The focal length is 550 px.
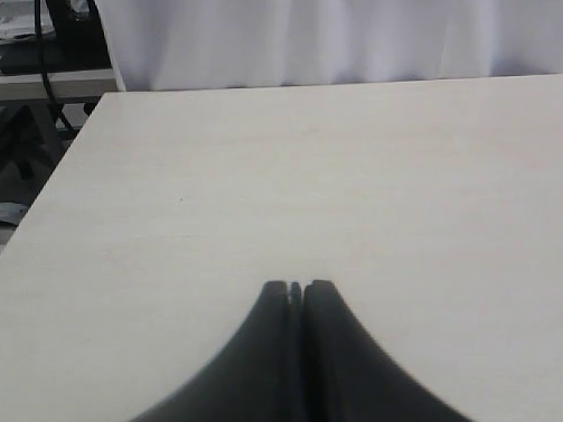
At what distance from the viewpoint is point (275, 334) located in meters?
0.089

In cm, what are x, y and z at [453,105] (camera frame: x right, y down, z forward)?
(18.5, -11.3, 58.3)

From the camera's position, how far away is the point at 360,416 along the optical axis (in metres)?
0.065

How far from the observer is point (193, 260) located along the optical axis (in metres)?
0.408

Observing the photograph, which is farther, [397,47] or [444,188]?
[397,47]

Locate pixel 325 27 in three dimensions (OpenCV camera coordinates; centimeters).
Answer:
(4.8, -20.0, 59.4)

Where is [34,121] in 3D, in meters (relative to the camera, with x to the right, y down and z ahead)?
(-0.573, -0.209, 1.314)

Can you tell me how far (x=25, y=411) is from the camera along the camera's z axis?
1.035 ft

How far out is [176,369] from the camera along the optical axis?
33.0cm

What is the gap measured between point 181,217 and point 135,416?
0.180 m

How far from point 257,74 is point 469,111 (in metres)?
0.239

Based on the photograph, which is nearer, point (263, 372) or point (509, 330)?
point (263, 372)

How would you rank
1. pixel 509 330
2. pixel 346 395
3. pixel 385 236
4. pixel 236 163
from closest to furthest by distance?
1. pixel 346 395
2. pixel 509 330
3. pixel 385 236
4. pixel 236 163

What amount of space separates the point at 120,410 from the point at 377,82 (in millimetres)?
466

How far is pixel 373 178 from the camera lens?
47.9 centimetres

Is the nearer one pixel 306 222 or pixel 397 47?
pixel 306 222

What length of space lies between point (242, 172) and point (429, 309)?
220mm

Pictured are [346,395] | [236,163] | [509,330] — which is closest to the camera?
[346,395]

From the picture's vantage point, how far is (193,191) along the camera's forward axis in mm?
480

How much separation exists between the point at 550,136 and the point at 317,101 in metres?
0.241

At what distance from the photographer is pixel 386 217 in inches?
17.05

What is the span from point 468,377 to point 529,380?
3.3 centimetres

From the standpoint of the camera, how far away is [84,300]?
15.06 inches
